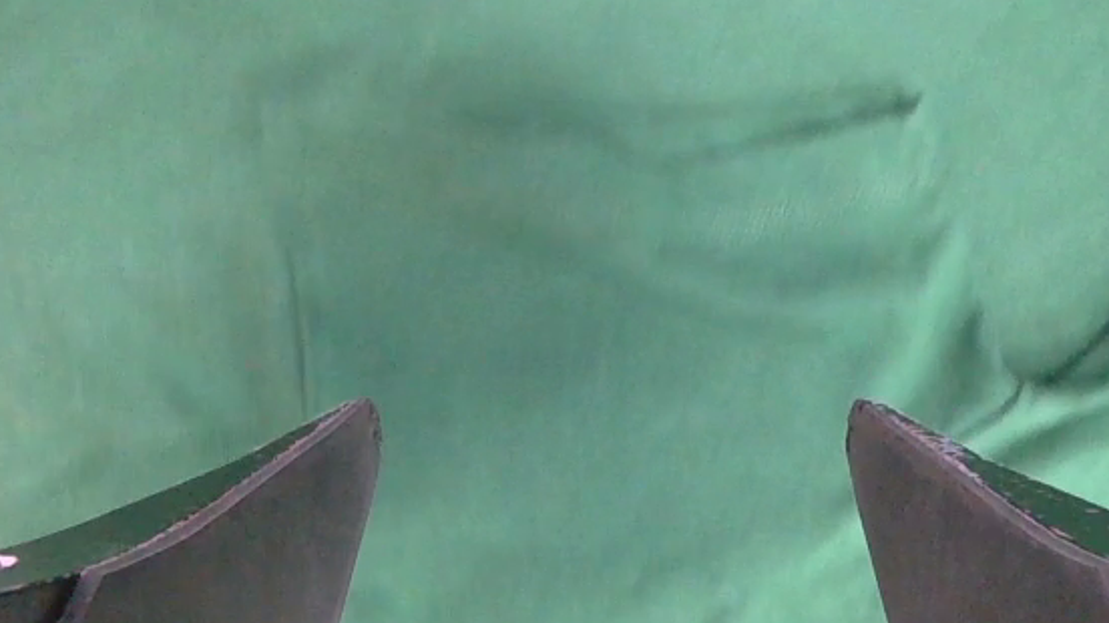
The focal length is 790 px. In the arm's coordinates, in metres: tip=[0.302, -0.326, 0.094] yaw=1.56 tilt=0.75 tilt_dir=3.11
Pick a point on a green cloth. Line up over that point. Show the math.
Green cloth: pixel (617, 153)
Where the gripper would land: (604, 356)
Gap right in the image ≈ 0.004 m
Gap up in the image ≈ 0.056 m
Image right, in the arm's axes = (cos(yaw), sin(yaw)) = (cos(1.56), sin(1.56)) = (0.011, 1.000)
Image up, in the arm's axes = (-sin(yaw), cos(yaw)) = (-1.000, 0.011)
Move = gap right · image right + gap up · image up = 0.004 · (0.011, 1.000) + 0.056 · (-1.000, 0.011) = (-0.056, 0.005) m
Target = tip + move = (0.302, -0.326) + (-0.056, 0.005) = (0.246, -0.321) m
Distance to move = √((-0.056)² + 0.005²) = 0.056 m
Lined up already (within 0.02 m)? 0.056 ≥ 0.02, so no
